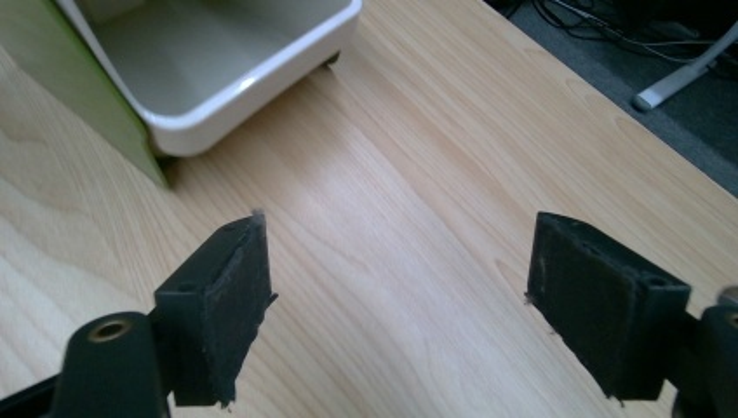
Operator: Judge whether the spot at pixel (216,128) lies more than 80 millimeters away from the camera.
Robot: yes
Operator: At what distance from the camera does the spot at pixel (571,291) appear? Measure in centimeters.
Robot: 8.2 centimeters
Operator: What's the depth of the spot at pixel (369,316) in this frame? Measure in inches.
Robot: 7.6 inches
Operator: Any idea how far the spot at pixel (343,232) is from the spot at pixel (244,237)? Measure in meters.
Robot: 0.129 meters
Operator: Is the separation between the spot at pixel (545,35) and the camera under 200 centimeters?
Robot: yes
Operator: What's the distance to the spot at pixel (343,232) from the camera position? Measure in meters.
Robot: 0.211 meters
